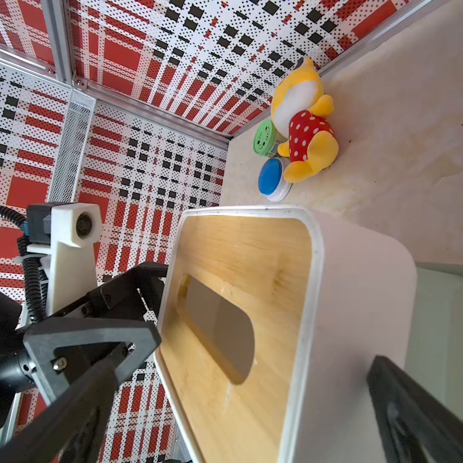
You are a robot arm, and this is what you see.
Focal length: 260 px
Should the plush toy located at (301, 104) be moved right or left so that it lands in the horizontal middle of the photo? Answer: Left
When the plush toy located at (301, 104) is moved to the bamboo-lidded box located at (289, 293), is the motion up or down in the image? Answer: Down
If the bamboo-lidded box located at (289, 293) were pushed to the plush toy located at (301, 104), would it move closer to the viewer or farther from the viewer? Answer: Farther
